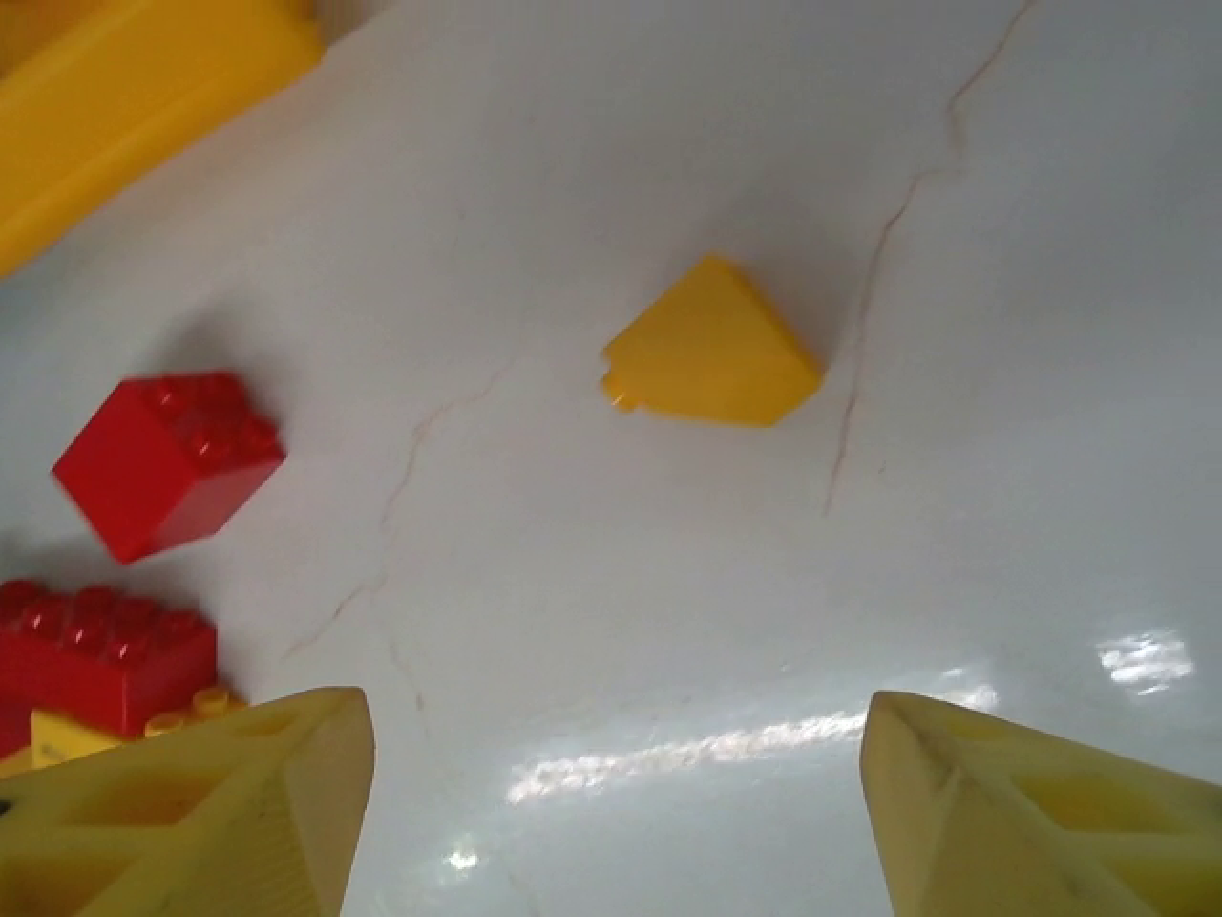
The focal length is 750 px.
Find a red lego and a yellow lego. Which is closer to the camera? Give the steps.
Red lego: at (176, 449), depth ≈ 17.9 cm
Yellow lego: at (711, 352), depth ≈ 13.7 cm
Compare the depths: 13.7 < 17.9
Closer to the camera: yellow lego
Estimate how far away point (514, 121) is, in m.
0.173
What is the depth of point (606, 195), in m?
0.170
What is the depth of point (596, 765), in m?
0.195
